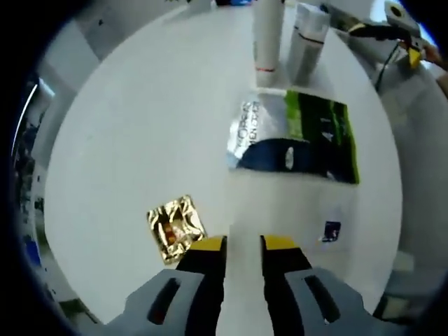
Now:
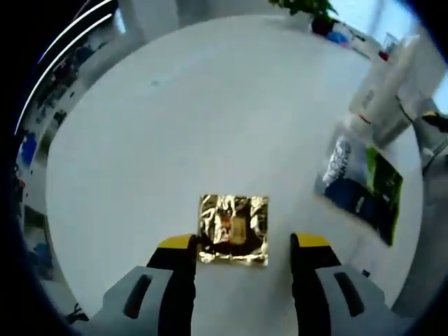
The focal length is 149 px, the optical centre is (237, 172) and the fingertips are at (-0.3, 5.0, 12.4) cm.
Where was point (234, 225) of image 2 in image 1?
[175, 227]
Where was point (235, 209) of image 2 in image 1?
[171, 216]
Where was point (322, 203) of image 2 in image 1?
[245, 175]
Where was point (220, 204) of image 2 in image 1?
[158, 216]
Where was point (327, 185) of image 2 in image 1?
[240, 156]
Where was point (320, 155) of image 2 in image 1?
[227, 129]
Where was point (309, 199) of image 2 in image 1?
[228, 177]
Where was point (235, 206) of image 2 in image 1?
[171, 213]
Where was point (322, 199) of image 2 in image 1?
[243, 172]
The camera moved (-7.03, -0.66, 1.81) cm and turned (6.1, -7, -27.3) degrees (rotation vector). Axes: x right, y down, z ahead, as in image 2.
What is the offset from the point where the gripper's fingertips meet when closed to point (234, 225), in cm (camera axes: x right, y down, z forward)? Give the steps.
Same point in image 1: (175, 227)
Lens distortion: too large to triangulate
Depth by eye ~ 12.5 cm
Right of the camera ~ -0.2 cm
Down from the camera ~ 4.7 cm
From the fingertips = (right, down, depth) - fingertips = (-0.2, 4.7, 12.5) - (-0.3, 5.0, 12.4) = (0.1, -0.3, 0.1) cm
Between the fingers? yes
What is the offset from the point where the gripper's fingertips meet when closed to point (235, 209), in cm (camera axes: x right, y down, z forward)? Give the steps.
Same point in image 1: (171, 216)
Lens distortion: too large to triangulate
Depth by eye ~ 13.1 cm
Right of the camera = (x - centre x) * depth / focal length = (235 - 237) * 13.1 / 149 = -0.2 cm
Down from the camera = (y - centre y) * depth / focal length = (209 - 172) * 13.1 / 149 = 3.3 cm
From the fingertips = (right, down, depth) - fingertips = (-0.2, 3.3, 13.1) - (-0.3, 5.0, 12.4) = (0.1, -1.7, 0.7) cm
Between the fingers? maybe
